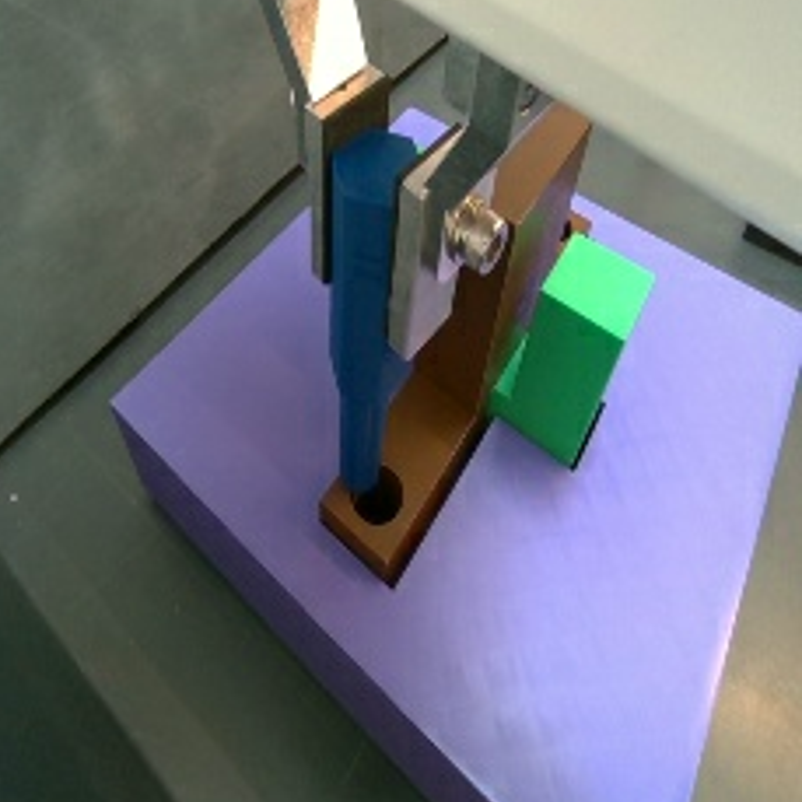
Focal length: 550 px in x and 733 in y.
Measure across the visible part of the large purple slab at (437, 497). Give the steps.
True span ≈ 24.3 cm
Edge pixels: (119, 416), (744, 575)
Apparent span = √((744 - 119)² + (575 - 416)²) = 645 px
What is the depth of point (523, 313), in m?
0.21
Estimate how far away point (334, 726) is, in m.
0.22
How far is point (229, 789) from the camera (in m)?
0.21
